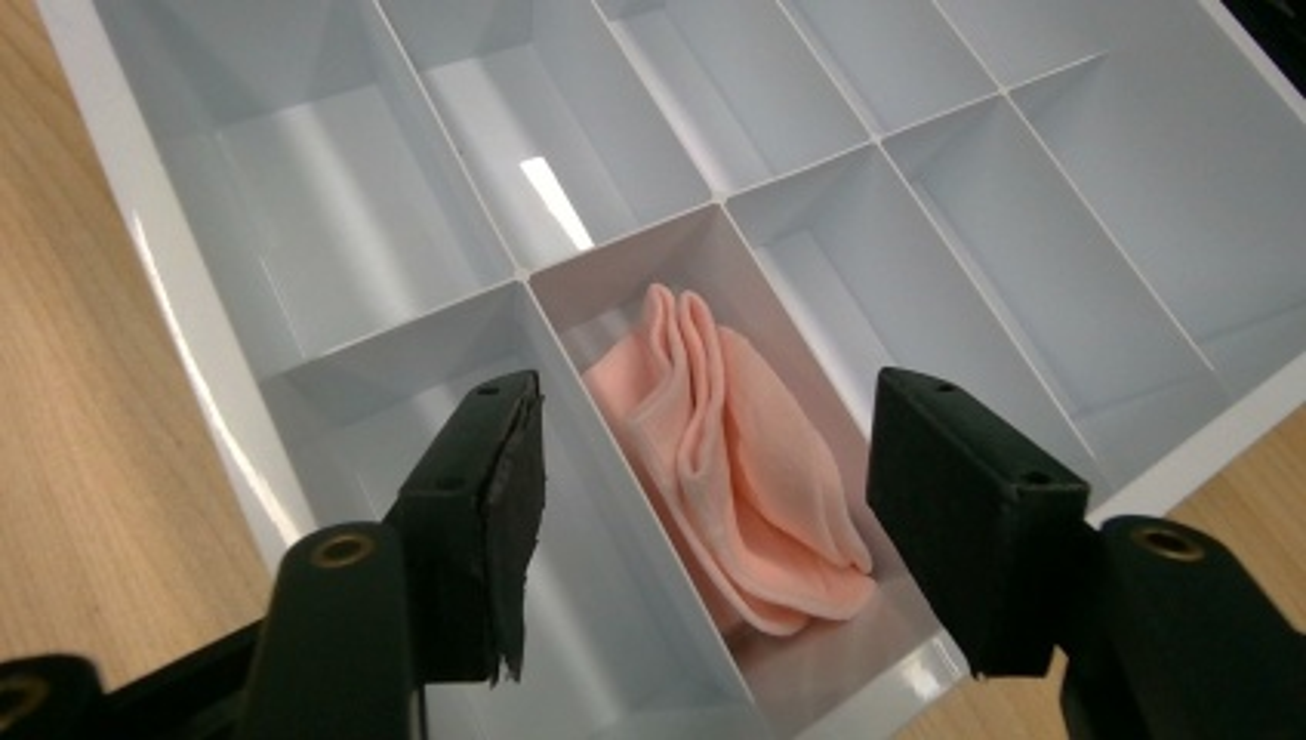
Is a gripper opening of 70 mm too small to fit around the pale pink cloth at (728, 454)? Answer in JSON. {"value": false}
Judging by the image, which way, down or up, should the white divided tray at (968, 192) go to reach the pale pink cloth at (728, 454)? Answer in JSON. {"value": "down"}
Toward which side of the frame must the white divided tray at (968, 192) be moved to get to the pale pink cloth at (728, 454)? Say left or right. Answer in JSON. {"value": "left"}
